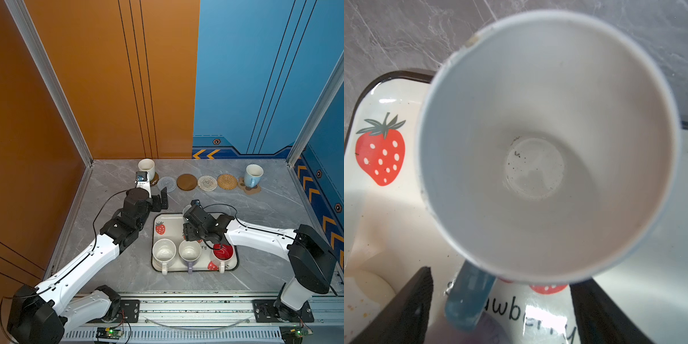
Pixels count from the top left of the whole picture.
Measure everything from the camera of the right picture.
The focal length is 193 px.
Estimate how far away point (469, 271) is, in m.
0.08
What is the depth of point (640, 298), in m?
0.14
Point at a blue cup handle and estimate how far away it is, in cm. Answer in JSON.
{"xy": [468, 297], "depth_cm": 7.6}
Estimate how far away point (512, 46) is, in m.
0.07
